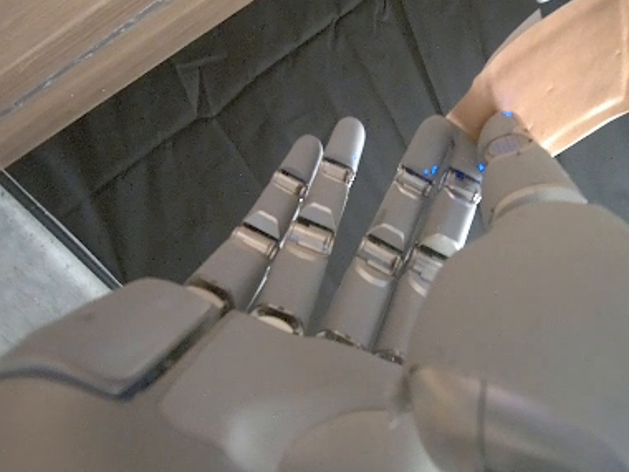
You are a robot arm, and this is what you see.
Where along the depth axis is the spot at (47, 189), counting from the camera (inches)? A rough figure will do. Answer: 32 in
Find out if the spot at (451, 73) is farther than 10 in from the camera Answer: yes
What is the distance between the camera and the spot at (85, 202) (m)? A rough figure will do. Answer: 0.81 m
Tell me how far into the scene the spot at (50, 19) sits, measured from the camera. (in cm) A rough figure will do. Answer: 31 cm
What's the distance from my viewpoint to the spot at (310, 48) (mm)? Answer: 687 mm
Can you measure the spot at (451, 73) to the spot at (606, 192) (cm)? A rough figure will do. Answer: 43 cm
